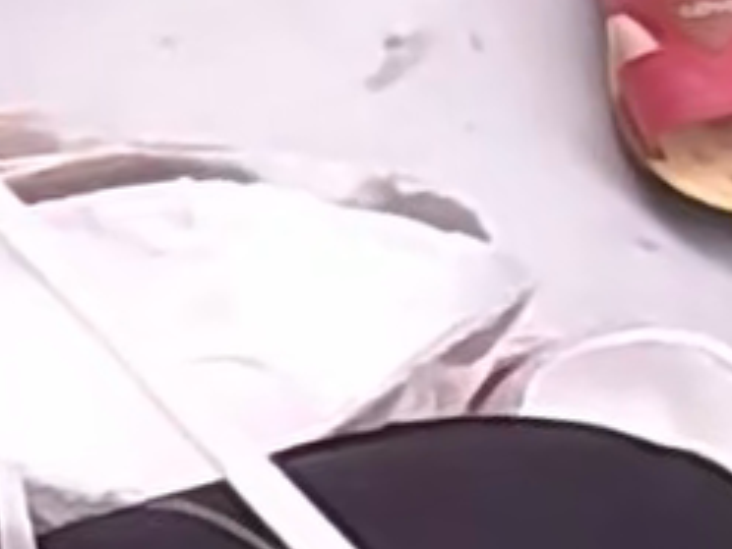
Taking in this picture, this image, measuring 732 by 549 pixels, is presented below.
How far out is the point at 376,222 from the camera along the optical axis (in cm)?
60.7

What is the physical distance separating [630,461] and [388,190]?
190 mm

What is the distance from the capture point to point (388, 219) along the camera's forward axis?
60.9 cm

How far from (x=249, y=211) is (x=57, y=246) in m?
0.058

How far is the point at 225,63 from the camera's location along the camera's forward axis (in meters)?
0.905

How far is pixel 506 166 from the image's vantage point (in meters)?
0.880

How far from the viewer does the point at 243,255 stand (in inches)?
23.29

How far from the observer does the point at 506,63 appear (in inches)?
35.44

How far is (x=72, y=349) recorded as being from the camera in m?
0.563

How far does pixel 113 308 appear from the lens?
1.881 feet

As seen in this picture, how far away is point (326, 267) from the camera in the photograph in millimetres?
599

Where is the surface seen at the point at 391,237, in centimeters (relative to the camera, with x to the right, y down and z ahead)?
(0.8, -1.1, 60.7)

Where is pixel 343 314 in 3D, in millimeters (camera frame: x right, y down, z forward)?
(-6, 12, 598)

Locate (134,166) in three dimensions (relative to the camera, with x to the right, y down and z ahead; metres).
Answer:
(-0.065, -0.031, 0.582)
